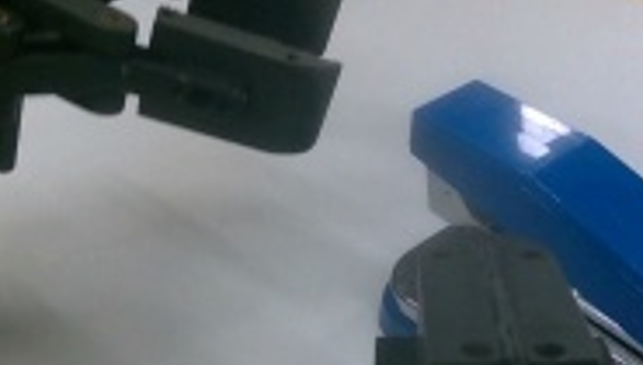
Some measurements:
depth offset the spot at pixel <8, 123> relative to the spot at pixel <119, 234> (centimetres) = -8.6
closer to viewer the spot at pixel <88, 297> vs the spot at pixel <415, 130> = spot at pixel <415, 130>
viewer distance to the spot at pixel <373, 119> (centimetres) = 31.0
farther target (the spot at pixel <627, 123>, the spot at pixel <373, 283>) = spot at pixel <627, 123>
